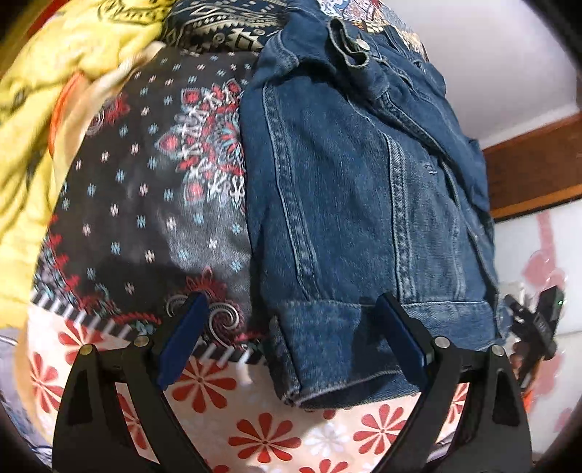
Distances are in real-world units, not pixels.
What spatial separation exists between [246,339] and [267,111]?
0.497ft

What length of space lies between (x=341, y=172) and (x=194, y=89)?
122 millimetres

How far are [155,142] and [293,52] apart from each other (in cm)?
13.4

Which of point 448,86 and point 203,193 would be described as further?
point 448,86

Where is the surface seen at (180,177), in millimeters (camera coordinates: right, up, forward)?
(-67, 35, 121)

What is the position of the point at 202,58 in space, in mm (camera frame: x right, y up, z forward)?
(-75, 149, 134)

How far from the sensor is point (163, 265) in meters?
0.115

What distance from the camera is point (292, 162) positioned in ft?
0.431

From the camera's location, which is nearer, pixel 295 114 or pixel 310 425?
pixel 310 425

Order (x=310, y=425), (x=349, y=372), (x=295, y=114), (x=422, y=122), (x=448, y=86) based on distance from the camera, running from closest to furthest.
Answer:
(x=349, y=372) < (x=310, y=425) < (x=295, y=114) < (x=422, y=122) < (x=448, y=86)

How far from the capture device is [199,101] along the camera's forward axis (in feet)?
0.421

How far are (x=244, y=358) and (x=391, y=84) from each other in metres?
0.278

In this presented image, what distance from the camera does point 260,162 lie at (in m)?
0.130

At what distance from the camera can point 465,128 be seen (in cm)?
142.2

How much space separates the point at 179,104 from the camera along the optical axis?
0.122m

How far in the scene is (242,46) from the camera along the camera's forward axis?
0.157 m

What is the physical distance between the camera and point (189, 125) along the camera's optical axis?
124 millimetres

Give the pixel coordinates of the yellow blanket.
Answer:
(39, 108)
